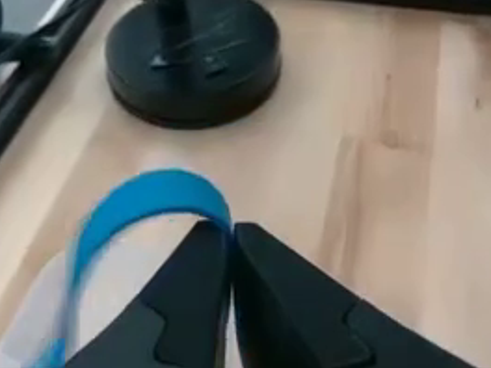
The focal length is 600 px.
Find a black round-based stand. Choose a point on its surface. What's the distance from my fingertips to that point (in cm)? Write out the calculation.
Where the fingertips would meet: pixel (230, 248), depth ~ 11.0 cm
Black round-based stand: pixel (192, 80), depth ~ 39.9 cm
Ahead = object depth - fingertip depth = 39.9 - 11.0 = 28.9 cm
Right of the fingertips ~ 0.2 cm
Down from the fingertips ~ -6.0 cm
Total distance = sqrt(ahead**2 + right**2 + down**2) = sqrt(28.9**2 + 0.2**2 + (-6.0)**2) = 29.5 cm
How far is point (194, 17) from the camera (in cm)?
44.5
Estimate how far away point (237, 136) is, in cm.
39.7
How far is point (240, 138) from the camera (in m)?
0.395
